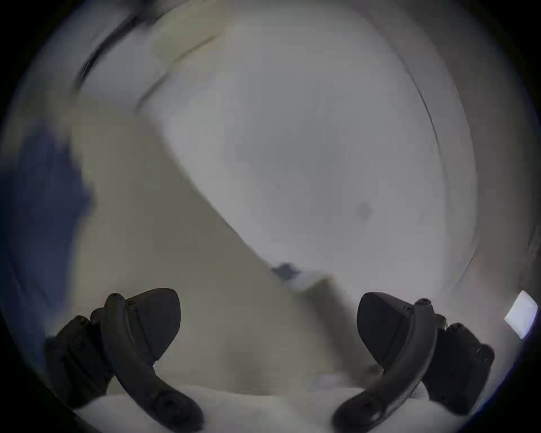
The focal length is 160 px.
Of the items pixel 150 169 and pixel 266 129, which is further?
pixel 266 129

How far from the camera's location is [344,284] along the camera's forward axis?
4.975ft

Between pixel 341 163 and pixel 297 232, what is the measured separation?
2.197 ft

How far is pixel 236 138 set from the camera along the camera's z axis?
103.2 centimetres

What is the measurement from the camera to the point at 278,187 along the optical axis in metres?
1.166

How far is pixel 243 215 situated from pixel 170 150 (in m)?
0.766

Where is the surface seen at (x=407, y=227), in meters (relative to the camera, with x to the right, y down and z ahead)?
(1.564, 0.116, 1.402)

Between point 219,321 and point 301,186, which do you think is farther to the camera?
point 301,186

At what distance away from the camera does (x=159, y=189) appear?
2.253 ft

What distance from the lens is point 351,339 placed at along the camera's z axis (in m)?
0.748

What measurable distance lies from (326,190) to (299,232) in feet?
1.328

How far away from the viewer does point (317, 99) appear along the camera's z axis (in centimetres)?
99.4

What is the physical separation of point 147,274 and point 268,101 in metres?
1.231

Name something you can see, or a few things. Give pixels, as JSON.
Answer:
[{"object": "blurred blue mass", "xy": [50, 187]}]

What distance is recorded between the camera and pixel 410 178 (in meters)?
1.245

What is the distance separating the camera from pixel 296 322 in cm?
76.5

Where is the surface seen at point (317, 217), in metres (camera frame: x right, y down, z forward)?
(0.379, 0.002, 1.268)

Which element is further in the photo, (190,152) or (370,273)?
(370,273)
